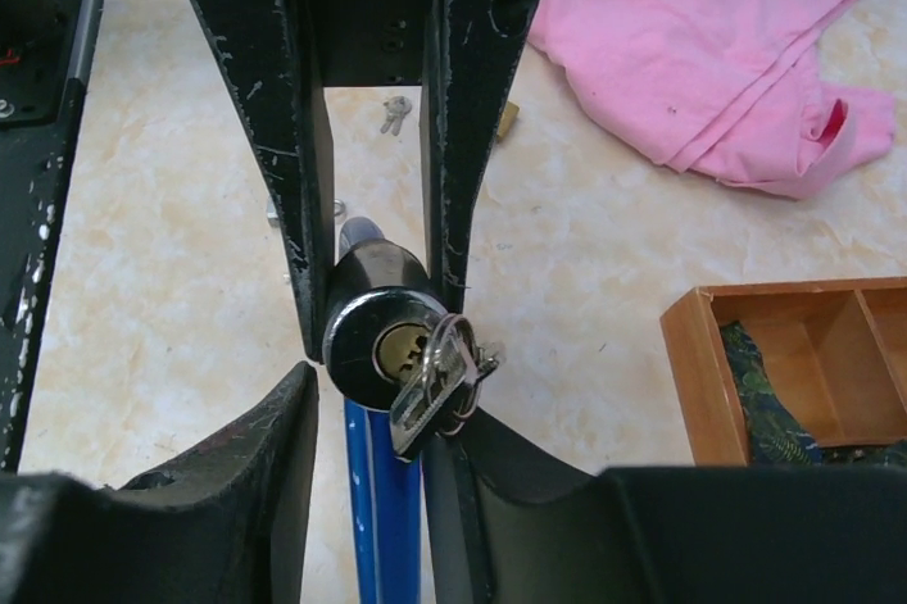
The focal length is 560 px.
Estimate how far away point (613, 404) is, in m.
0.331
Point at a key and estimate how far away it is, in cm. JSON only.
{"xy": [432, 405], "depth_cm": 9.2}
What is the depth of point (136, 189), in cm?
40.7
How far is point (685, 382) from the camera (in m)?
0.321
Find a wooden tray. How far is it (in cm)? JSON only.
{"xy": [840, 331], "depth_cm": 31.4}
